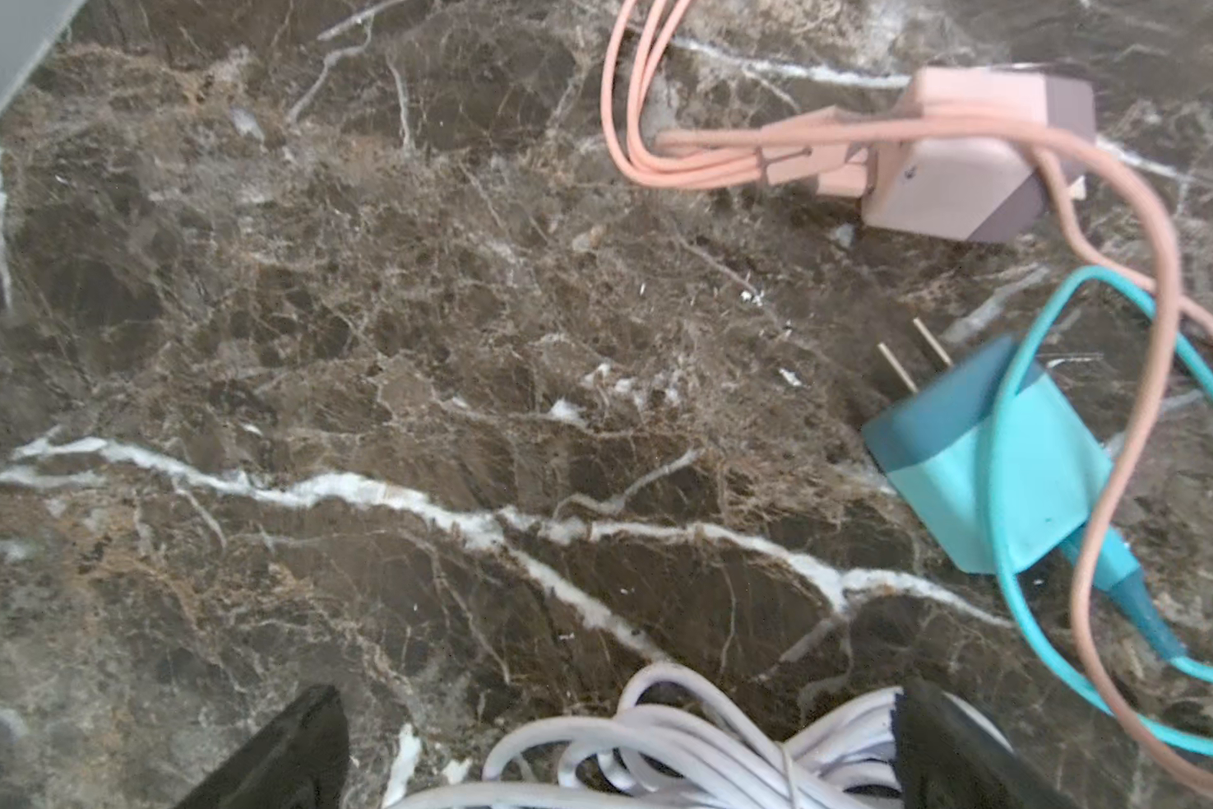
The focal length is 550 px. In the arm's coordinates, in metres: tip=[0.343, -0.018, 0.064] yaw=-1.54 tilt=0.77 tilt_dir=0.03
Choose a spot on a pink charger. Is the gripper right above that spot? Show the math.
Pink charger: pixel (972, 160)
Where the gripper would land: (611, 674)
Error right in the image ≈ 0.097 m
Error up in the image ≈ 0.121 m
Image right, in the arm's axes = (cos(yaw), sin(yaw)) = (cos(-1.54), sin(-1.54)) = (0.031, -1.000)
Image up, in the arm's axes = (-sin(yaw), cos(yaw)) = (1.000, 0.031)
Move = error right × image right + error up × image up = 0.097 × (0.031, -1.000) + 0.121 × (1.000, 0.031) = (0.124, -0.093) m
Target = tip + move = (0.343, -0.018) + (0.124, -0.093) = (0.467, -0.111) m
Distance to move = √(0.124² + (-0.093)²) = 0.155 m
Lined up (within 0.02 m)? 0.155 ≥ 0.02, so no
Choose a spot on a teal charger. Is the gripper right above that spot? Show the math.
Teal charger: pixel (1018, 466)
Where the gripper would land: (611, 674)
Error right in the image ≈ 0.101 m
Error up in the image ≈ 0.047 m
Image right, in the arm's axes = (cos(yaw), sin(yaw)) = (cos(-1.54), sin(-1.54)) = (0.031, -1.000)
Image up, in the arm's axes = (-sin(yaw), cos(yaw)) = (1.000, 0.031)
Move = error right × image right + error up × image up = 0.101 × (0.031, -1.000) + 0.047 × (1.000, 0.031) = (0.050, -0.100) m
Target = tip + move = (0.343, -0.018) + (0.050, -0.100) = (0.393, -0.118) m
Distance to move = √(0.050² + (-0.100)²) = 0.112 m
Lined up (within 0.02 m)? 0.112 ≥ 0.02, so no
